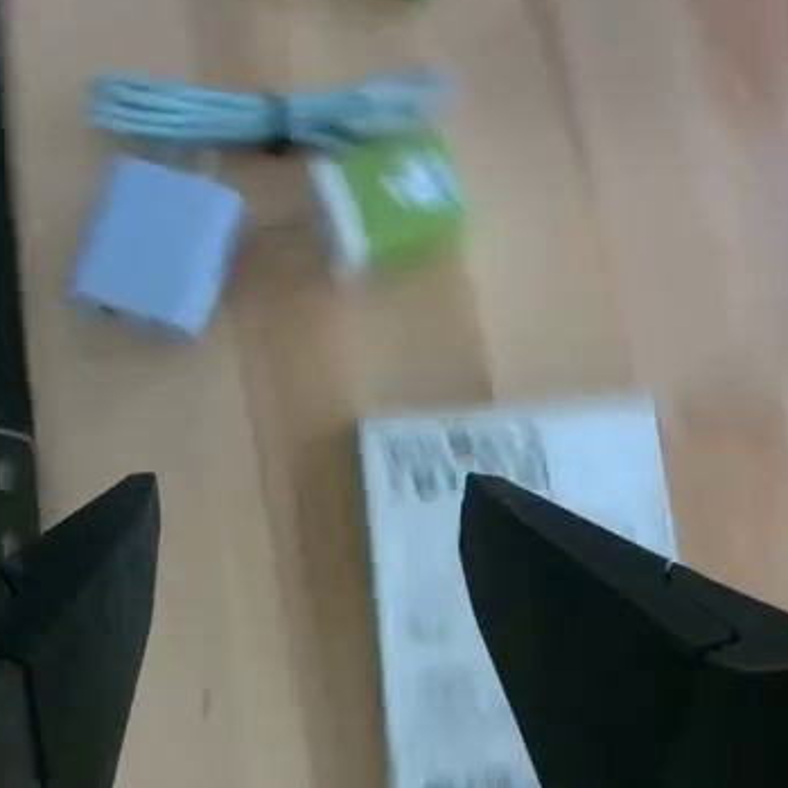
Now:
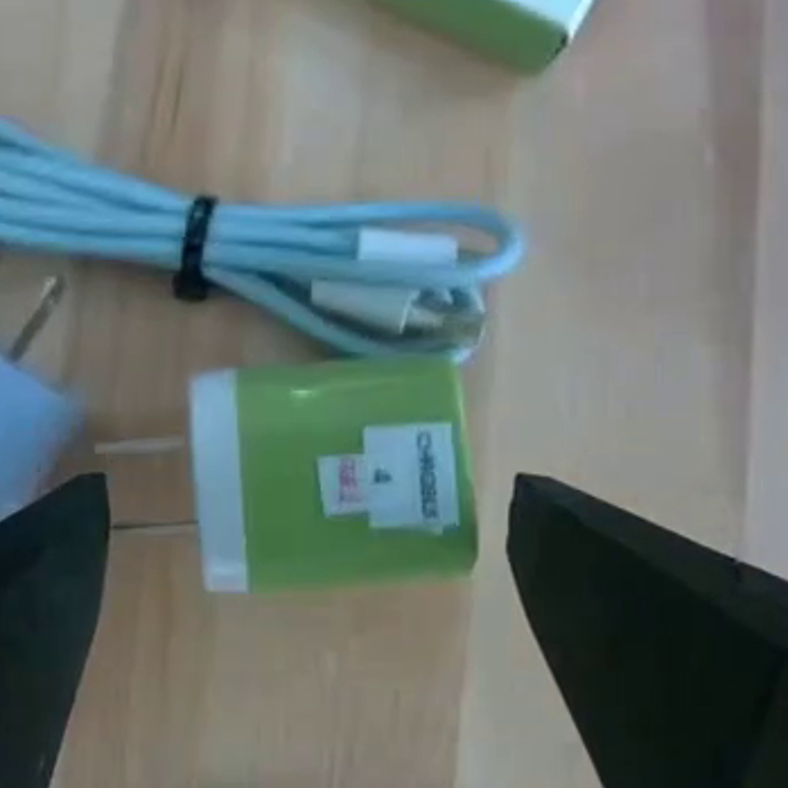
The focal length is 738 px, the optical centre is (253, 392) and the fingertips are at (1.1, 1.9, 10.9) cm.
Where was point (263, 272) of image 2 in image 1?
[320, 126]
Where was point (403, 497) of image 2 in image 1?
[431, 191]
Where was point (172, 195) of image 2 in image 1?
[258, 99]
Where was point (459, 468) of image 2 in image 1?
[452, 176]
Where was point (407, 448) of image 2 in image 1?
[427, 169]
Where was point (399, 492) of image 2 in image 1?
[429, 190]
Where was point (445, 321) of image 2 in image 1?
[419, 129]
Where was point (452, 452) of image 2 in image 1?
[448, 169]
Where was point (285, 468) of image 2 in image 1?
[374, 186]
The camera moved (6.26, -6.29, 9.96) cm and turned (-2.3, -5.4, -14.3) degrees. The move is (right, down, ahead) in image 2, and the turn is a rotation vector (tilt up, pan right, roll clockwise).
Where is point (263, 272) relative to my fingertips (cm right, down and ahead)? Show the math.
Same point in image 1: (320, 126)
Lens distortion: small
With the camera's turn undone = (320, 126) rotated by (2.3, 5.4, 14.3) degrees = (462, 122)
Shift in x = 462 - 263 = 199 px
Pixels from centre = 462 - 253 = 209 px
Depth = (focal length * move right - pixels from centre * move ahead) / shift = (738 * 6.26 - 209 * 9.96) / 199 = (4619.88 - 2081.64) / 199 = 2538.24 / 199 = 12.8 cm
Right of the camera = (x - centre x) * depth / focal length = (263 - 253) * 12.8 / 738 = 0.2 cm
Down from the camera = (y - centre y) * depth / focal length = (272 - 392) * 12.8 / 738 = -2.1 cm
From the fingertips = (right, down, depth) - fingertips = (0.2, -2.1, 12.8) - (1.1, 1.9, 10.9) = (-0.9, -4.0, 1.9) cm
Between the fingers? no
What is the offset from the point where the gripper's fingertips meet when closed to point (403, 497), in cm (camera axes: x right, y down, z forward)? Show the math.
Same point in image 1: (431, 191)
Lens distortion: small
With the camera's turn undone = (431, 191) rotated by (2.3, 5.4, 14.3) degrees = (559, 214)
Shift in y = 214 - 497 = -283 px
Pixels from centre = 214 - 392 = -178 px
Depth = (focal length * move down - pixels from centre * move ahead) / shift = (738 * (-6.29) - (-178) * 9.96) / (-283) = (-4642.02 - (-1772.88)) / (-283) = -2869.14 / (-283) = 10.1 cm
Right of the camera = (x - centre x) * depth / focal length = (403 - 253) * 10.1 / 738 = 2.1 cm
Down from the camera = (y - centre y) * depth / focal length = (497 - 392) * 10.1 / 738 = 1.4 cm
From the fingertips = (right, down, depth) - fingertips = (2.1, 1.4, 10.1) - (1.1, 1.9, 10.9) = (1.0, -0.5, -0.8) cm
Between the fingers? yes
